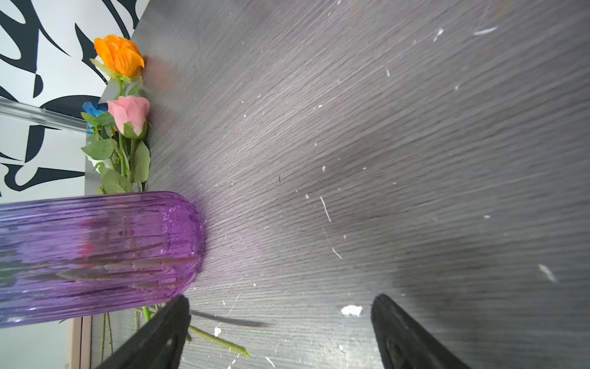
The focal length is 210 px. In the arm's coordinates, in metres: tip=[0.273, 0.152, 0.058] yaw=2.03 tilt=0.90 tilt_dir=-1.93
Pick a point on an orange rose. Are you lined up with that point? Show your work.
Orange rose: pixel (119, 54)
Where the gripper would land, going straight down: (329, 280)
Error right in the image ≈ -0.338 m
Error up in the image ≈ 0.288 m
Image right, in the arm's axes = (cos(yaw), sin(yaw)) = (cos(2.03), sin(2.03)) = (-0.443, 0.896)
Image up, in the arm's axes = (-sin(yaw), cos(yaw)) = (-0.896, -0.443)
Move = error right * image right + error up * image up = -0.338 * (-0.443, 0.896) + 0.288 * (-0.896, -0.443) = (-0.108, -0.430) m
New position = tip + move = (0.273, 0.152) + (-0.108, -0.430) = (0.165, -0.278) m
Distance to move = sqrt((-0.108)^2 + (-0.430)^2) = 0.443 m
Lined up (within 0.02 m)? 0.443 >= 0.02, so no
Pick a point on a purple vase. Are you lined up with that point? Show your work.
Purple vase: pixel (109, 252)
Where the gripper would land, going straight down: (329, 280)
Error right in the image ≈ -0.145 m
Error up in the image ≈ 0.013 m
Image right, in the arm's axes = (cos(yaw), sin(yaw)) = (cos(2.03), sin(2.03)) = (-0.443, 0.896)
Image up, in the arm's axes = (-sin(yaw), cos(yaw)) = (-0.896, -0.443)
Move = error right * image right + error up * image up = -0.145 * (-0.443, 0.896) + 0.013 * (-0.896, -0.443) = (0.053, -0.136) m
New position = tip + move = (0.273, 0.152) + (0.053, -0.136) = (0.326, 0.016) m
Distance to move = sqrt(0.053^2 + (-0.136)^2) = 0.146 m
Lined up (within 0.02 m)? 0.146 >= 0.02, so no
